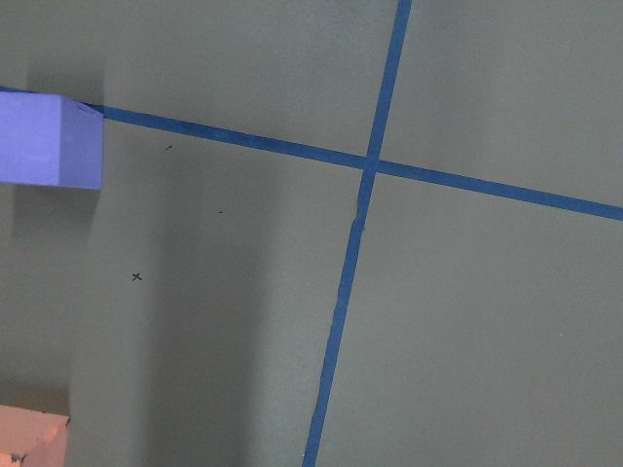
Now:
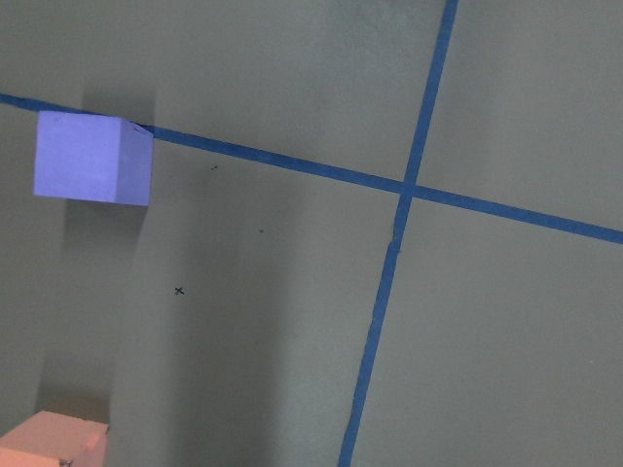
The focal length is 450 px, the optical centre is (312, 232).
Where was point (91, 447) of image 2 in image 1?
[49, 440]
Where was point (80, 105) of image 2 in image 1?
[24, 85]
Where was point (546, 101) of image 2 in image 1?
[510, 70]
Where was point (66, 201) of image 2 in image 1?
[14, 187]
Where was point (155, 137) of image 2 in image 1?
[105, 117]
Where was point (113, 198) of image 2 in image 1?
[56, 181]
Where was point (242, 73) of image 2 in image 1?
[195, 47]
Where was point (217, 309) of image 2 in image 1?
[177, 295]
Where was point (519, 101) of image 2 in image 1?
[482, 70]
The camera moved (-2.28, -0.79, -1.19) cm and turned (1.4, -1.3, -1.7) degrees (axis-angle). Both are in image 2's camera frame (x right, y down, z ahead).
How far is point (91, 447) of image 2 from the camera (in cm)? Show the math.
Same point in image 1: (49, 440)
Lens distortion: small
Corrected for the turn = (49, 440) rotated by (-1.4, 1.3, 1.7) degrees = (53, 443)
Shift in x = 53 − 91 = -38 px
Pixels from centre = 53 − 312 = -259 px
Depth = (focal length × move right − pixels from centre × move ahead) / shift = (450 × (-2.28) − (-259) × (-1.19)) / (-38) = (-1026 − 308.21) / (-38) = -1334.21 / (-38) = 35.1 cm
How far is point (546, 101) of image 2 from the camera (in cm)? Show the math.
Same point in image 1: (510, 70)
Lens distortion: small
Corrected for the turn = (510, 70) rotated by (-1.4, 1.3, 1.7) degrees = (525, 87)
Shift in x = 525 − 546 = -21 px
Pixels from centre = 525 − 312 = 213 px
Depth = (focal length × move right − pixels from centre × move ahead) / shift = (450 × (-2.28) − 213 × (-1.19)) / (-21) = (-1026 − (-253.47)) / (-21) = -772.53 / (-21) = 36.8 cm
